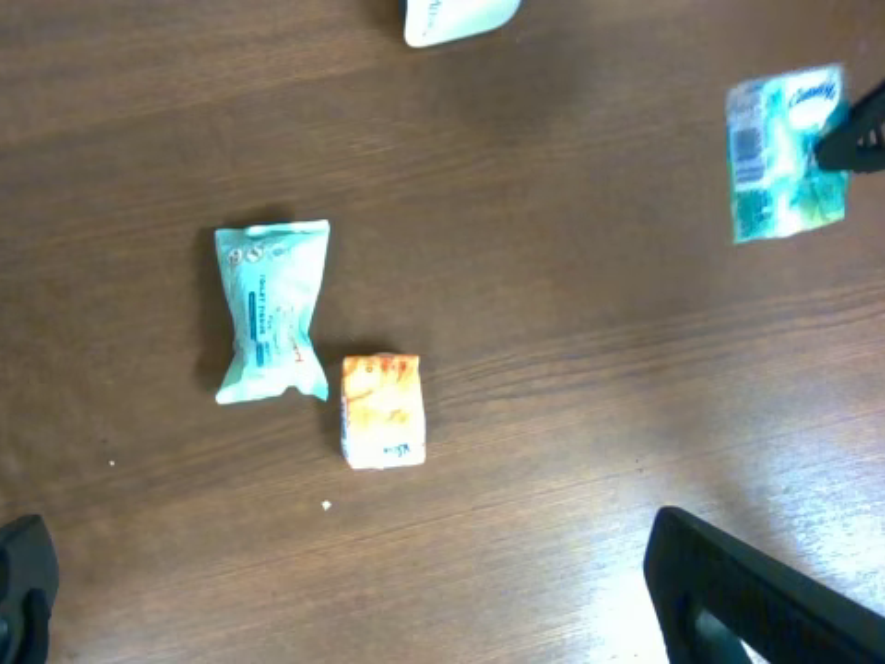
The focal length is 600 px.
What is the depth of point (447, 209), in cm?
44.6
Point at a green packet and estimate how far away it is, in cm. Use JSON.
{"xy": [786, 107], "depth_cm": 28.4}
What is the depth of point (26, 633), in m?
0.087
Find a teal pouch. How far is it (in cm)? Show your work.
Position in the image: (270, 255)
Endpoints: (272, 225), (272, 395)
Span in pixels = 395 - 225 = 170 px
Real span ~ 11.4 cm
Distance from the camera = focal length * real span / span in pixels = 600 * 11.4 / 170 = 40.2 cm
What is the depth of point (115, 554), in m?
0.411
